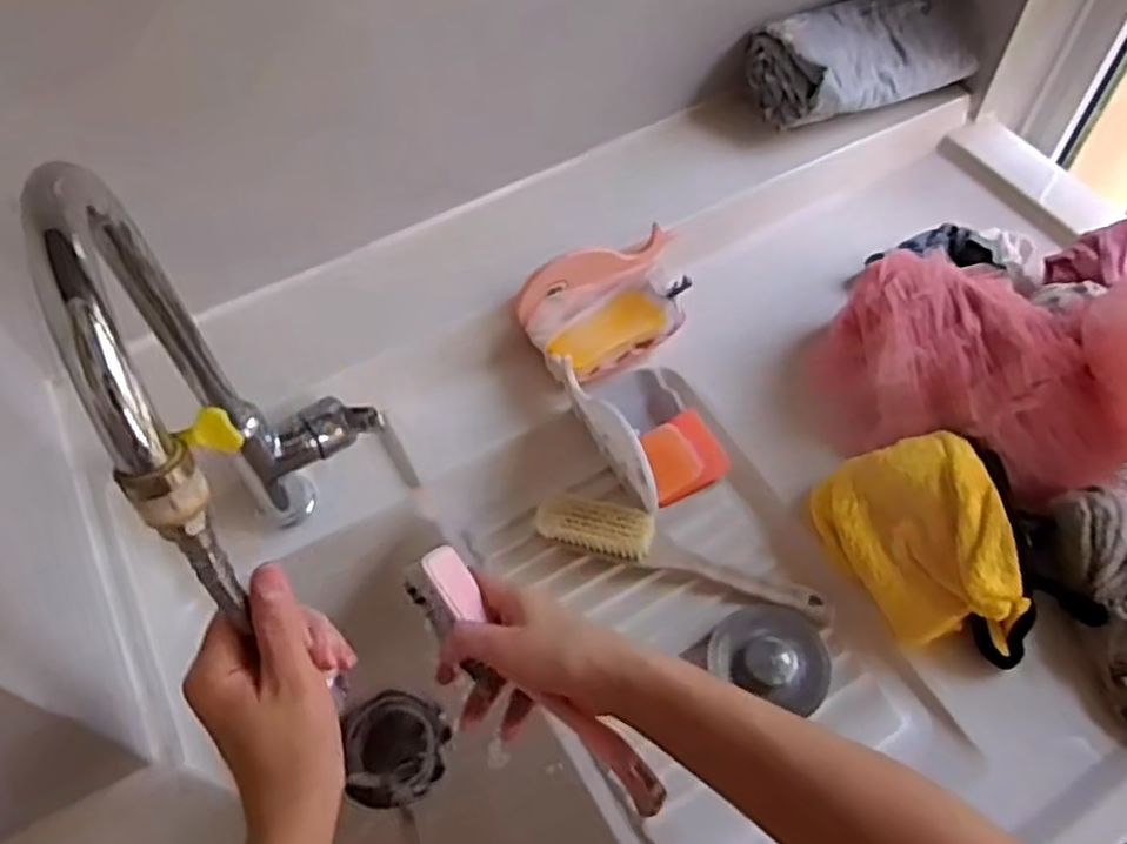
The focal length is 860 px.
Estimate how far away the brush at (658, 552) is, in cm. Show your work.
Opposite edges: (534, 514), (829, 608)
Actual size parallel to the image plane ≈ 23.4 cm
Apparent size = √((829 − 534)² + (608 − 514)²) = 310 px
Distance from the camera = focal length × actual size ÷ apparent size = 860 × 23.4 ÷ 310 = 64.9 cm
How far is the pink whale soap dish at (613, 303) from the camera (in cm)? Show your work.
Opposite edges: (530, 341), (685, 276)
Actual size parallel to the image plane ≈ 14.5 cm
Apparent size = √((685 − 530)² + (341 − 276)²) = 168 px
Distance from the camera = focal length × actual size ÷ apparent size = 860 × 14.5 ÷ 168 = 74.2 cm
